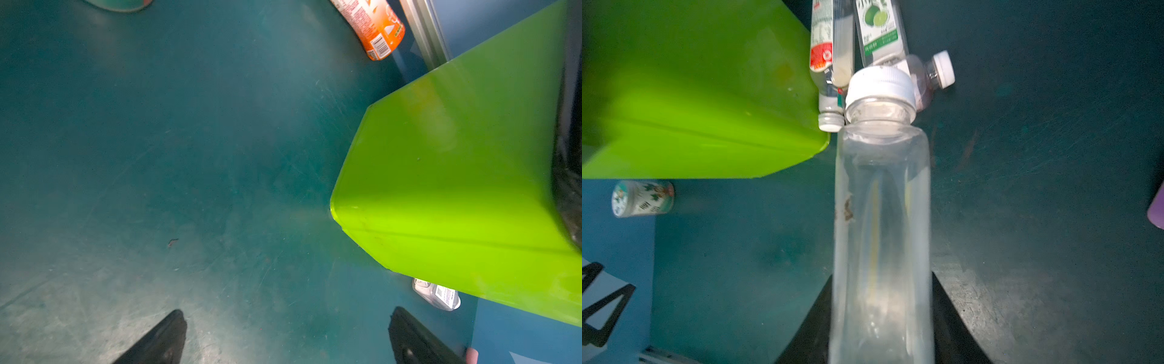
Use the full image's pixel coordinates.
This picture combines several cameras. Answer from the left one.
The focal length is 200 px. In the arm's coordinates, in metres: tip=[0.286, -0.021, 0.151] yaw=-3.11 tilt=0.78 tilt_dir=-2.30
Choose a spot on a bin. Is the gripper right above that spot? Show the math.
Bin: at (456, 189)
Going straight down, the gripper lands at: (208, 261)
Offset right in the picture ≈ 0.169 m
Offset up in the picture ≈ 0.064 m
Picture right, in the arm's axes = (cos(yaw), sin(yaw)) = (cos(-3.11), sin(-3.11)) = (-1.000, -0.032)
Picture up, in the arm's axes = (-sin(yaw), cos(yaw)) = (0.032, -1.000)
Move = offset right × picture right + offset up × picture up = 0.169 × (-1.000, -0.032) + 0.064 × (0.032, -1.000) = (-0.167, -0.069) m
New position = tip + move = (0.286, -0.021) + (-0.167, -0.069) = (0.119, -0.090) m
Distance to move = √((-0.167)² + (-0.069)²) = 0.181 m
Lined up (within 0.02 m)? 0.181 ≥ 0.02, so no
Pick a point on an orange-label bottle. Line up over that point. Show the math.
Orange-label bottle: at (374, 28)
Going straight down, the gripper lands at: (208, 261)
Offset right in the picture ≈ 0.230 m
Offset up in the picture ≈ 0.313 m
Picture right, in the arm's axes = (cos(yaw), sin(yaw)) = (cos(-3.11), sin(-3.11)) = (-1.000, -0.032)
Picture up, in the arm's axes = (-sin(yaw), cos(yaw)) = (0.032, -1.000)
Move = offset right × picture right + offset up × picture up = 0.230 × (-1.000, -0.032) + 0.313 × (0.032, -1.000) = (-0.220, -0.320) m
New position = tip + move = (0.286, -0.021) + (-0.220, -0.320) = (0.066, -0.341) m
Distance to move = √((-0.220)² + (-0.320)²) = 0.388 m
Already lined up (within 0.02 m)? 0.388 ≥ 0.02, so no
